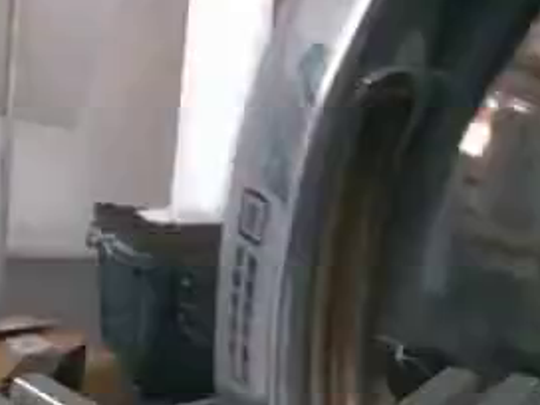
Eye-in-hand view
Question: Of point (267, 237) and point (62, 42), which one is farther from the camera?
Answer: point (62, 42)

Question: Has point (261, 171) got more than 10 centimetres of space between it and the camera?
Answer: yes

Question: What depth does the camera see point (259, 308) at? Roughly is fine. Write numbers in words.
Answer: twenty-seven centimetres

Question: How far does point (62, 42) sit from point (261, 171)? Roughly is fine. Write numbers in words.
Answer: one hundred twenty-nine centimetres

